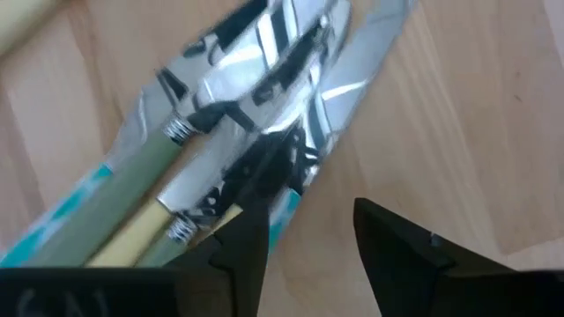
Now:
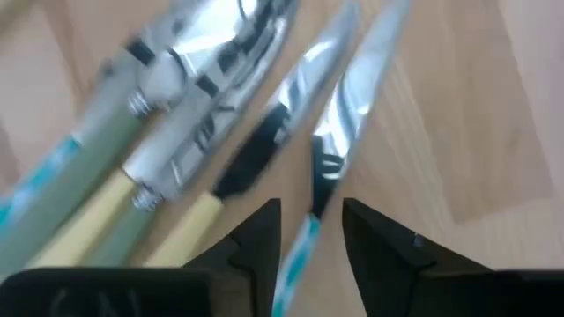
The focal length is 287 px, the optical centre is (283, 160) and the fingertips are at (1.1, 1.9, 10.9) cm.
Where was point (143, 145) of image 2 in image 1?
[178, 173]
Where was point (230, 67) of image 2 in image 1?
[264, 102]
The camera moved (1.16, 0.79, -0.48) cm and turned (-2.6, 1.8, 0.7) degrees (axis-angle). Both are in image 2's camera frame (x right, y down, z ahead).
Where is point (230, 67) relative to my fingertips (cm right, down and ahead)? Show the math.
In image 1: (264, 102)
Lens distortion: small
Corrected for the turn = (264, 102) rotated by (2.6, -1.8, -0.7) degrees = (254, 88)
Parallax in x = 254 - 230 = 24 px
Pixels from centre = 254 - 283 = -29 px
Depth = (focal length · move right - pixels from centre · move ahead) / parallax = (287 · 1.16 - (-29) · (-0.48)) / 24 = (332.92 - 13.92) / 24 = 319 / 24 = 13.3 cm
Right of the camera = (x - centre x) · depth / focal length = (230 - 283) · 13.3 / 287 = -2.5 cm
Down from the camera = (y - centre y) · depth / focal length = (67 - 160) · 13.3 / 287 = -4.3 cm
From the fingertips = (right, down, depth) - fingertips = (-2.5, -4.3, 13.3) - (1.1, 1.9, 10.9) = (-3.6, -6.2, 2.4) cm
Between the fingers? no
